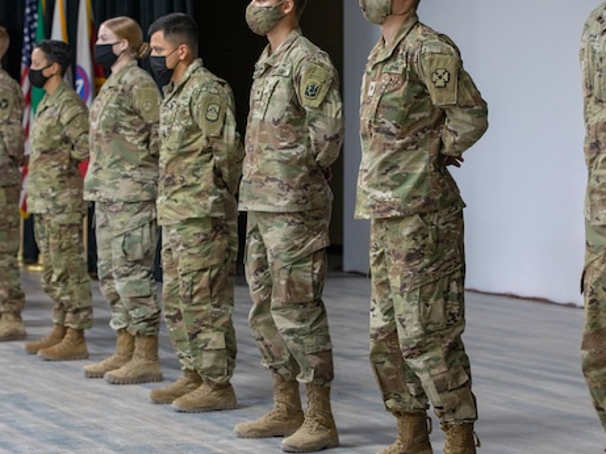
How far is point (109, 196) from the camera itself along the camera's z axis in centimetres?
566

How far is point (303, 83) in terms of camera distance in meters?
4.37

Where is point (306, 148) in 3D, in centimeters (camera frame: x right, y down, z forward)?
(1, -24, 443)

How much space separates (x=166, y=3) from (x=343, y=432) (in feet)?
18.1

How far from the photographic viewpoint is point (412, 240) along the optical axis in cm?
389

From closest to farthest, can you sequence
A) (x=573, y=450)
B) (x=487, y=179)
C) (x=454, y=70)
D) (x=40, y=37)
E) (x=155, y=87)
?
(x=454, y=70) < (x=573, y=450) < (x=155, y=87) < (x=487, y=179) < (x=40, y=37)

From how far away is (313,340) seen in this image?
14.7 feet

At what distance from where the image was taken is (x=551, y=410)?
17.3ft

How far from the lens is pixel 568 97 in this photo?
841cm

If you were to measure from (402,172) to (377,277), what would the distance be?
315mm

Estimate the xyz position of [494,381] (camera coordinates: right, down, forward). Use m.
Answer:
(0.80, 0.64, 5.93)

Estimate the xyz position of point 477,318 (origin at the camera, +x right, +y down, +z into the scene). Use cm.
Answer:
(98, 51, 803)

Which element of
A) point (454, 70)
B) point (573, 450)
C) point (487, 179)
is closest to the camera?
point (454, 70)

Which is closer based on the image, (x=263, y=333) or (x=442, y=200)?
(x=442, y=200)

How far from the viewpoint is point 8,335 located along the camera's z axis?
698 cm

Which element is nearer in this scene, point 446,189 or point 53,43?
point 446,189

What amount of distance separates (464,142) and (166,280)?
1742mm

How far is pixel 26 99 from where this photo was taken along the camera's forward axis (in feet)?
34.6

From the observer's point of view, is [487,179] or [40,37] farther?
[40,37]

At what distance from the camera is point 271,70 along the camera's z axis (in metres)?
4.51

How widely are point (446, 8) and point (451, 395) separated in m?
5.92

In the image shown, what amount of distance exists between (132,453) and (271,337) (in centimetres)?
58

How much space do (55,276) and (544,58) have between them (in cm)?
366
